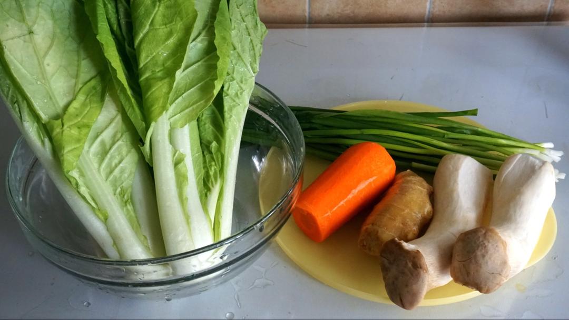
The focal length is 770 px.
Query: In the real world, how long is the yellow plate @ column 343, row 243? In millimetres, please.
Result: 218
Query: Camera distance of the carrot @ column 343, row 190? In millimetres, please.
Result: 609
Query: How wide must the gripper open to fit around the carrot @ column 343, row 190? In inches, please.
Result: 1.6
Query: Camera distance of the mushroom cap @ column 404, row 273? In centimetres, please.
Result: 52.8
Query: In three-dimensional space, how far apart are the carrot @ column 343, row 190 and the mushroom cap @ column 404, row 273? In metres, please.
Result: 0.104
